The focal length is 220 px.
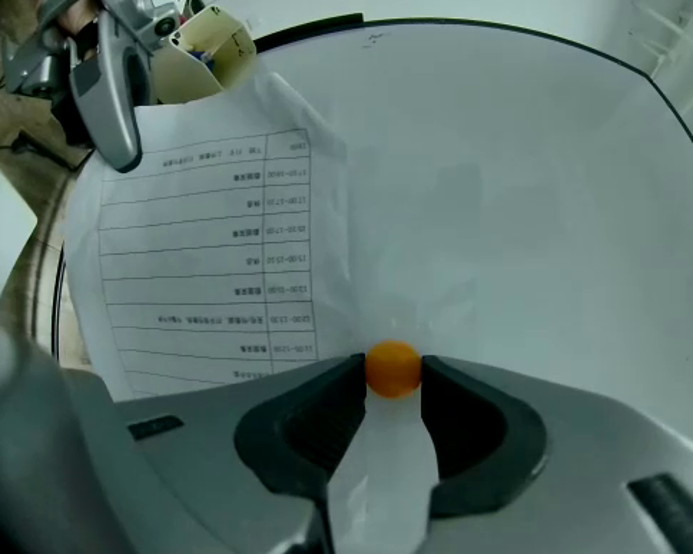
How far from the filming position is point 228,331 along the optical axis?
0.14m

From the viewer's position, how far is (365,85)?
15.4cm

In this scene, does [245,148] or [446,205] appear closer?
[446,205]

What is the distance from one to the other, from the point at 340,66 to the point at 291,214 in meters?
0.18

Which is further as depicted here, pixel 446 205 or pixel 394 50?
pixel 394 50

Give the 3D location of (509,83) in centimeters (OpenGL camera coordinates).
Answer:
(15.0, 18.6, -12.1)

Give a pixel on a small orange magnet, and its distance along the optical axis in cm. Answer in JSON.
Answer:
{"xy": [393, 367], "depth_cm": 10.5}

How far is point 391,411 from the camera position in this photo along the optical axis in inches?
4.19

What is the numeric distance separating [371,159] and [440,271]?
0.295 ft

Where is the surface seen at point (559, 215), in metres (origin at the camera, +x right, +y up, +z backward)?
(0.141, 0.038, -0.098)

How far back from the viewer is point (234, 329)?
0.13 meters

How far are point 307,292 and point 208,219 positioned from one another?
0.331 ft

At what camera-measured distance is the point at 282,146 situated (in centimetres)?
15.6

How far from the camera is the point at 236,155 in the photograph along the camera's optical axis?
0.16 meters

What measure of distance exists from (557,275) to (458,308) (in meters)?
0.07

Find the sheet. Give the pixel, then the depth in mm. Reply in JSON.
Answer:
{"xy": [209, 254], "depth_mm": 148}

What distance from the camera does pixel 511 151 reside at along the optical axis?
11.3 cm

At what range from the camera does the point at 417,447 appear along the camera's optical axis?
0.326ft
